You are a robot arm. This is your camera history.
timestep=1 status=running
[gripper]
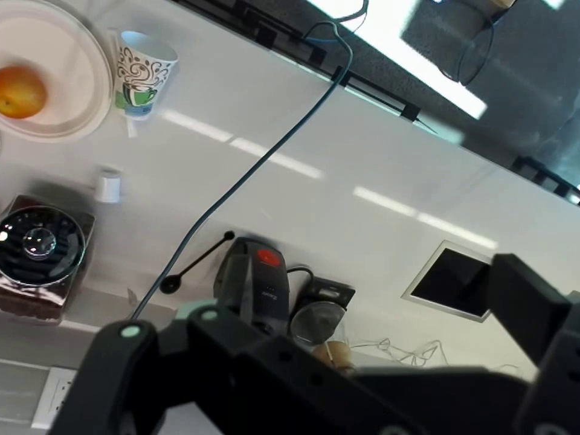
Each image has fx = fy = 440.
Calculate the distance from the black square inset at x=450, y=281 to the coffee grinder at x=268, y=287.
about 21.0 in

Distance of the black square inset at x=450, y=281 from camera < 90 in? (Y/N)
Y

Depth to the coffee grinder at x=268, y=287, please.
about 32.3 in

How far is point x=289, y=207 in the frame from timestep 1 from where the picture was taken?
about 36.2 in

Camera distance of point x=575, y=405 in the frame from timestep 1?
about 3.0 in

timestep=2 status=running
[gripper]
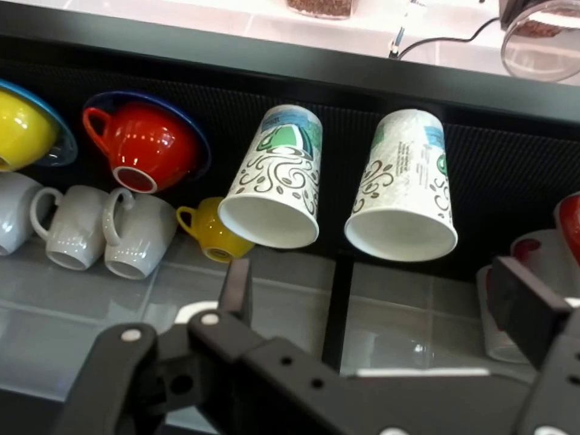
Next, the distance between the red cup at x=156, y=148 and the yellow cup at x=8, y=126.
about 6.1 in

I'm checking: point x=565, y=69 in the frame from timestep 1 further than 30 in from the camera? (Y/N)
Y

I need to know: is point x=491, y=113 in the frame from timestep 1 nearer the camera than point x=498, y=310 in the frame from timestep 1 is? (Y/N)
N

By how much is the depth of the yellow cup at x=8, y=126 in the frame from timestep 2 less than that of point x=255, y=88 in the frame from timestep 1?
13.3 in

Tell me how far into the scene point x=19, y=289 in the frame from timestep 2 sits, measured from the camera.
about 25.1 in

